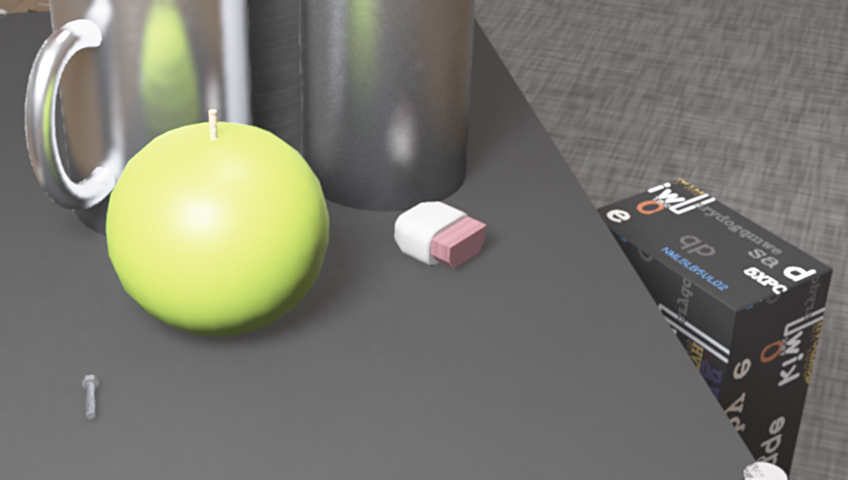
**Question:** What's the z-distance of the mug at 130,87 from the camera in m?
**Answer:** 0.530

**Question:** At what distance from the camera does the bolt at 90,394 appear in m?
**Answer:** 0.478

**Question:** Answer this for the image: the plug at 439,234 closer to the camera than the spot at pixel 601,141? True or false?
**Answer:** true

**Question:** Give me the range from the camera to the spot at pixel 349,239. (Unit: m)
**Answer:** 0.573

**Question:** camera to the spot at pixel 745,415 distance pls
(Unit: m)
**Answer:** 0.653

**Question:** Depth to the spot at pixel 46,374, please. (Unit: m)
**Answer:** 0.492

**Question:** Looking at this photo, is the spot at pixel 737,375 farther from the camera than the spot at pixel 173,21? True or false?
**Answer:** true

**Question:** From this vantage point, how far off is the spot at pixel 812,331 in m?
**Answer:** 0.654

